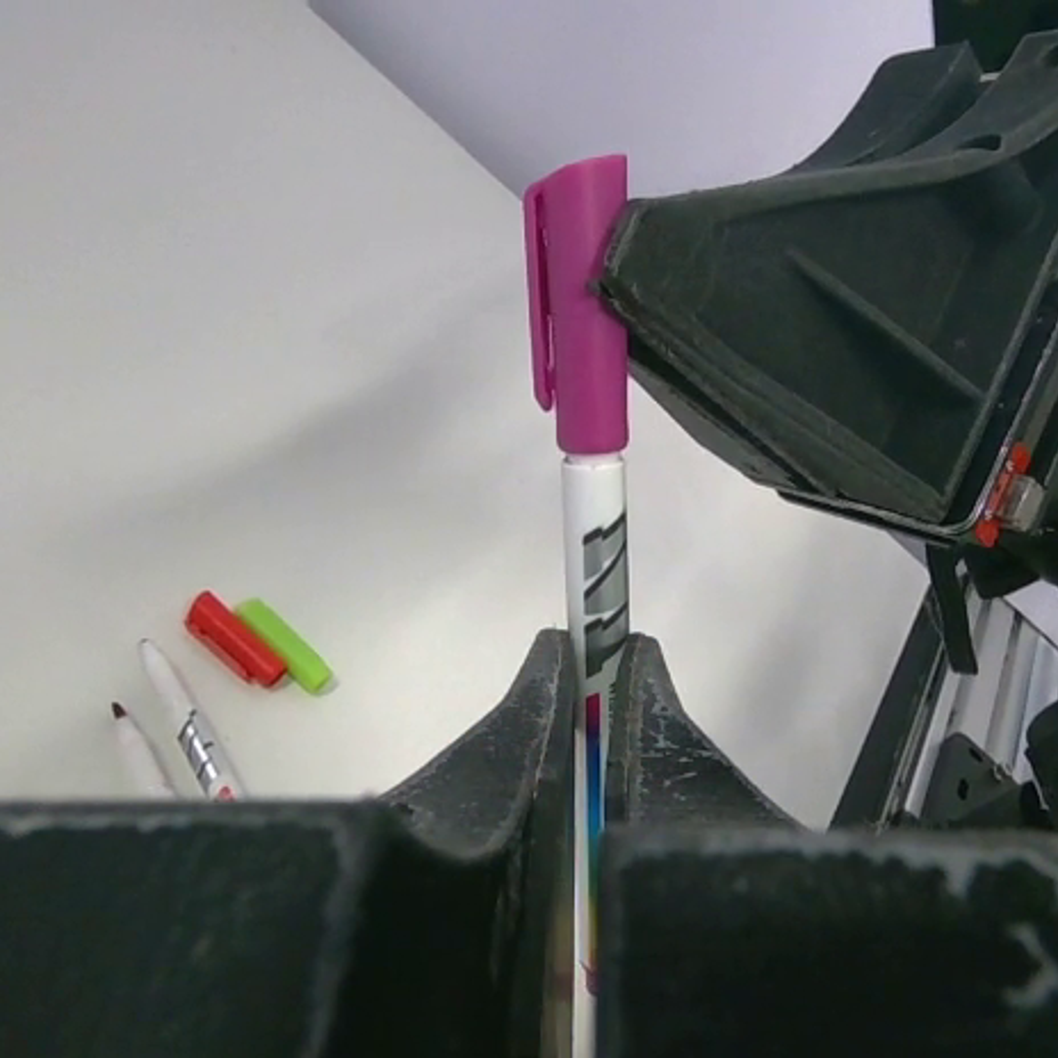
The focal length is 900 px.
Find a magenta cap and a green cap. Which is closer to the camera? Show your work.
Magenta cap: at (580, 343), depth ≈ 12.8 cm
Green cap: at (311, 671), depth ≈ 33.0 cm
Compare the depths: 12.8 < 33.0
Closer: magenta cap
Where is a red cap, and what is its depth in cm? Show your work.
Position in the image: (215, 625)
Endpoints: (192, 604), (275, 682)
Size in the image = √((275 - 192)² + (682 - 604)²) = 114 px
Actual size ≈ 4.1 cm
Distance = focal length · actual size / size in the image = 900 · 4.1 / 114 = 32.4 cm
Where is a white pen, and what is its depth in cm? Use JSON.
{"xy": [194, 730], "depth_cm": 29.3}
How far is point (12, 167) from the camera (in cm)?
41.5
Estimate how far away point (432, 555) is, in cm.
40.8
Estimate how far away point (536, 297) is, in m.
0.13
